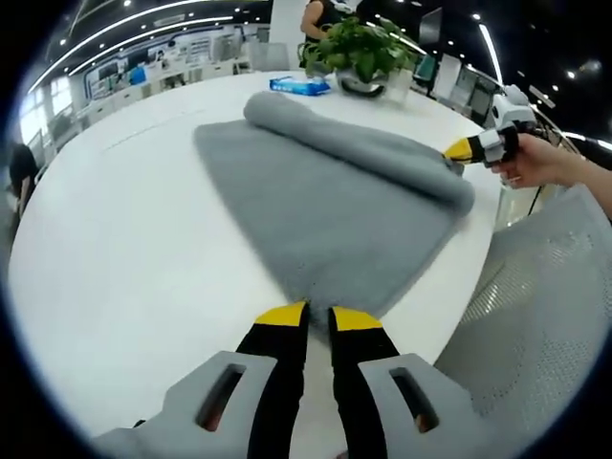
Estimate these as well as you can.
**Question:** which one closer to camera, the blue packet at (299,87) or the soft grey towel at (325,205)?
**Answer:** The soft grey towel is in front.

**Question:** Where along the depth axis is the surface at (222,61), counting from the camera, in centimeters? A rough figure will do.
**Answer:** Roughly 171 cm.

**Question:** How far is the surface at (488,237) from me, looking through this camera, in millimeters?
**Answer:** That's 194 mm.

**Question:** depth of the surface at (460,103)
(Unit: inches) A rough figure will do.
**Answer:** Depth: 139 in.

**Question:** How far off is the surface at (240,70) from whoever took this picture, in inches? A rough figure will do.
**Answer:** Maybe 80 in.

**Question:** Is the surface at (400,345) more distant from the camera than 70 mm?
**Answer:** yep

